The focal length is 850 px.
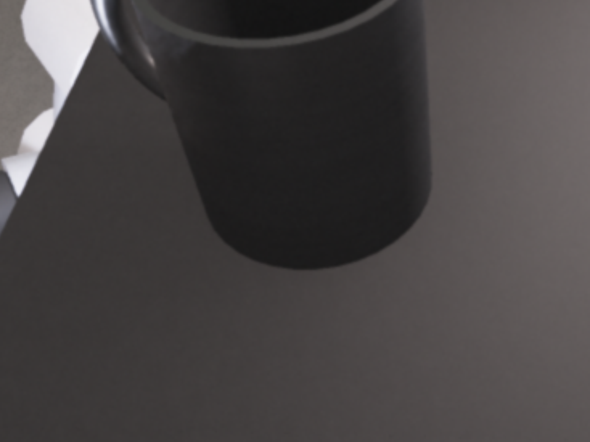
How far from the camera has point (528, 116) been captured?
290 millimetres

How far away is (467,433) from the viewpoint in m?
0.214

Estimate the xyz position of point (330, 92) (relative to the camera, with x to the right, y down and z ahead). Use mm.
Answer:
(9, -31, 210)

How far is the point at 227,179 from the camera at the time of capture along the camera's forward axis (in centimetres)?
23.9

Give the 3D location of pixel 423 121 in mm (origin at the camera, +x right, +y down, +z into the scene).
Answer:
(37, -29, 245)

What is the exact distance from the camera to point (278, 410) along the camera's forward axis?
22.8 centimetres

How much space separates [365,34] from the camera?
20.3 centimetres

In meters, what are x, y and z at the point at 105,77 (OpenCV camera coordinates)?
(-0.069, -0.053, 0.335)

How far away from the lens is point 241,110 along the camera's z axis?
0.706 feet

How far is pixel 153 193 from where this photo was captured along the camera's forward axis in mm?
290

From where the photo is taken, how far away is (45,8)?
0.753 metres

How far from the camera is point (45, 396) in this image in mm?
243
